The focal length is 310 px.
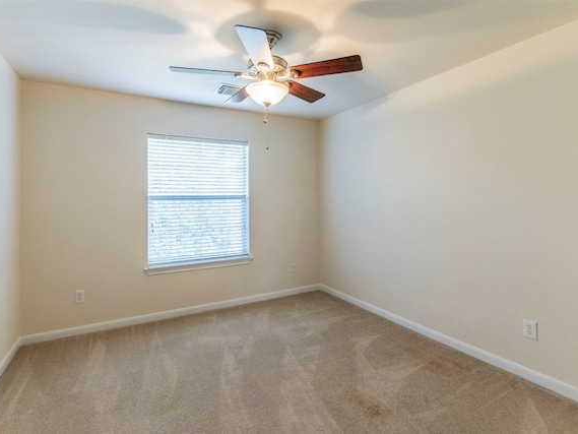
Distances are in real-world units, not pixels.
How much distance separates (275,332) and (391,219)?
164cm

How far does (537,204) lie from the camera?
7.07ft

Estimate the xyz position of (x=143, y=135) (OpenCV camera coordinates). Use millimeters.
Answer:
(-1502, -840, 3135)

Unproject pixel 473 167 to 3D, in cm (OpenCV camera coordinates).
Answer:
(148, -40, 252)

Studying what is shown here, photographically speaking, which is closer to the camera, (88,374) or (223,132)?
(88,374)

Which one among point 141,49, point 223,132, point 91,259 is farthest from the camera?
point 223,132

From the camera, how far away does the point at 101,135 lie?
2.94 m

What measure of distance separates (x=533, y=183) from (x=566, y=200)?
0.70 ft

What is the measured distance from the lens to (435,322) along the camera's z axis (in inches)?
112

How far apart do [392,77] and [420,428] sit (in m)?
2.62

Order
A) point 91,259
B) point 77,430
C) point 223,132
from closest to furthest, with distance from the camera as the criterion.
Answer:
point 77,430 < point 91,259 < point 223,132

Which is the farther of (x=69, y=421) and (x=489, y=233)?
(x=489, y=233)

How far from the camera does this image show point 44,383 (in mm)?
2108

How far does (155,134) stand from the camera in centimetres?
320

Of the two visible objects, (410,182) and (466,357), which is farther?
(410,182)

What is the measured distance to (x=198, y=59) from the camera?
234cm

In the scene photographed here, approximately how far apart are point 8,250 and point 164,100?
195 centimetres

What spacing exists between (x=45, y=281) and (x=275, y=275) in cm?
242

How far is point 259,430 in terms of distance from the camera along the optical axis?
1713mm

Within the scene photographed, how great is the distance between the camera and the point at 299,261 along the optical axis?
4182 millimetres

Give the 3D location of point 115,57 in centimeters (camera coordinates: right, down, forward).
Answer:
(-130, -120, 227)

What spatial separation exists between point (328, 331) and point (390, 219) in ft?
4.28

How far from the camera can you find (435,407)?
1928 mm
